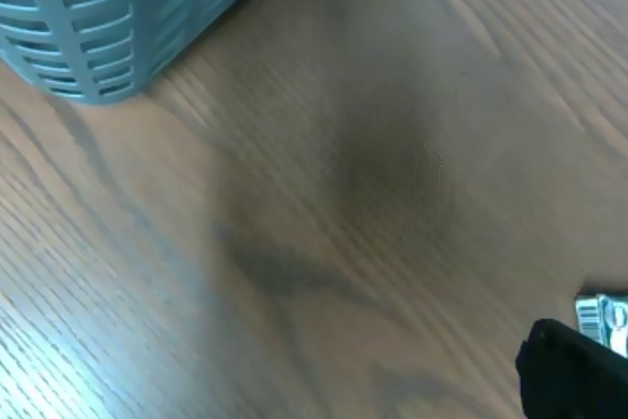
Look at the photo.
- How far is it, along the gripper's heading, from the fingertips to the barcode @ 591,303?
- I'd say 19.4 centimetres.
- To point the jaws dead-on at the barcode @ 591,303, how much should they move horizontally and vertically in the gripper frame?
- It's 20.9 centimetres right and 15.6 centimetres down.
